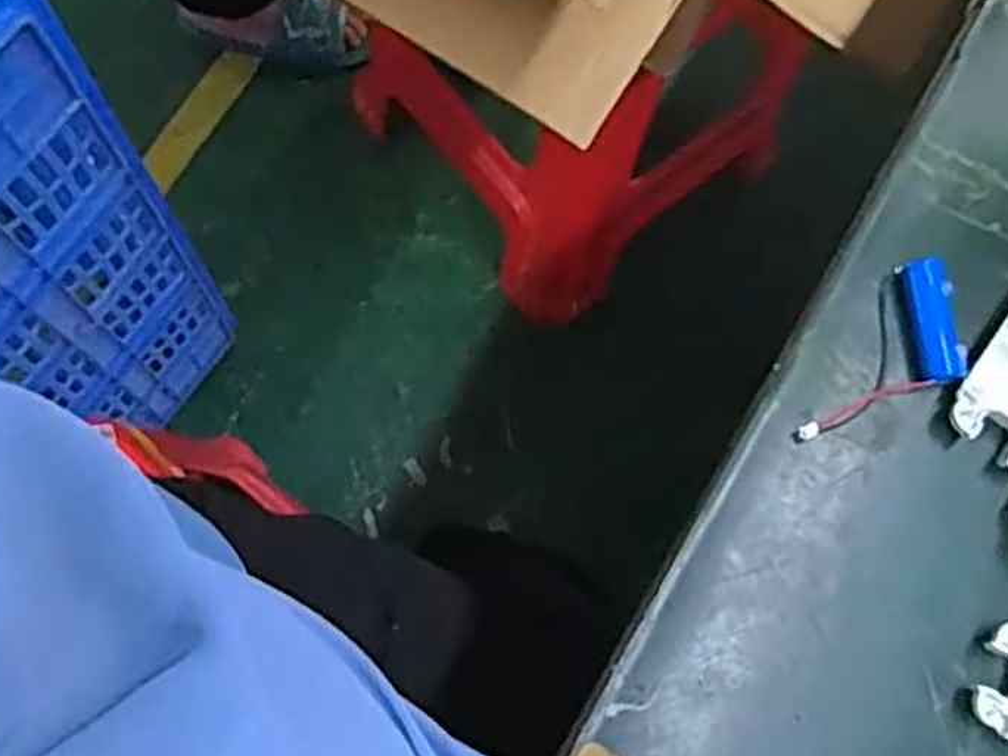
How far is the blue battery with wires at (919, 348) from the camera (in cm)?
41.8
